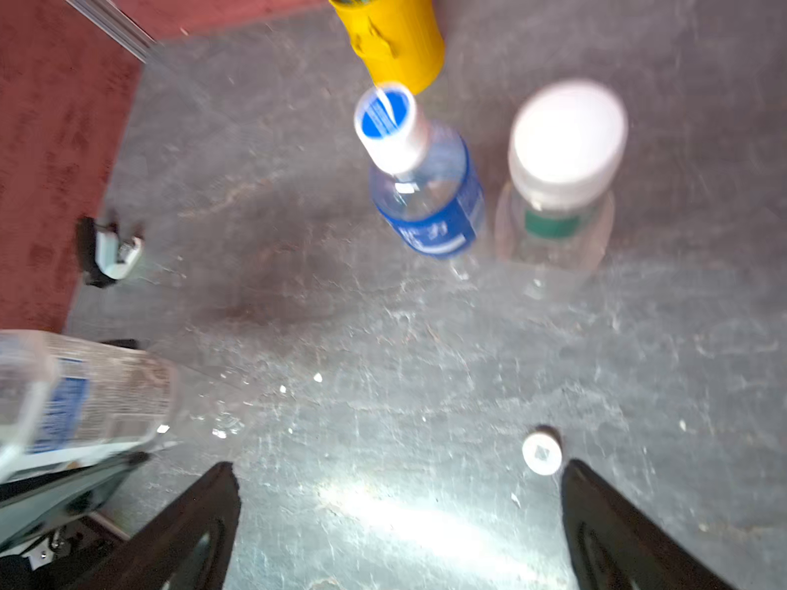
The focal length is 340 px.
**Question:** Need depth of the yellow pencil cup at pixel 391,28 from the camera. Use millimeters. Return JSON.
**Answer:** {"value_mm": 316}

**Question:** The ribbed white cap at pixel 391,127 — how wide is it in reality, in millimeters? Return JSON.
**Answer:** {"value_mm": 29}

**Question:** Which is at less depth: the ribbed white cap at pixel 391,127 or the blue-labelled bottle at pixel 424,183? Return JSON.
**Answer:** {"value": "ribbed white cap"}

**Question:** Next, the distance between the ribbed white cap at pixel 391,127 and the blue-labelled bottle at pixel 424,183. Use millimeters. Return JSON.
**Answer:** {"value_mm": 35}

